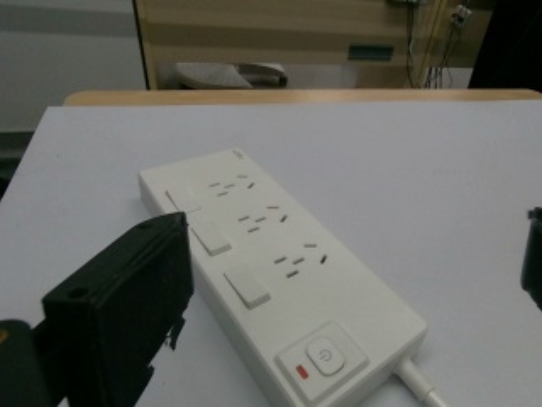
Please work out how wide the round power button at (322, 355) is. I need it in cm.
1.8cm.
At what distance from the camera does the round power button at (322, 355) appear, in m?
0.177m.
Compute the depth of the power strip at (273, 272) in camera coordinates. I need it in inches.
8.5in.
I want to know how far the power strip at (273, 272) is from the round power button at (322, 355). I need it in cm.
5.8cm.
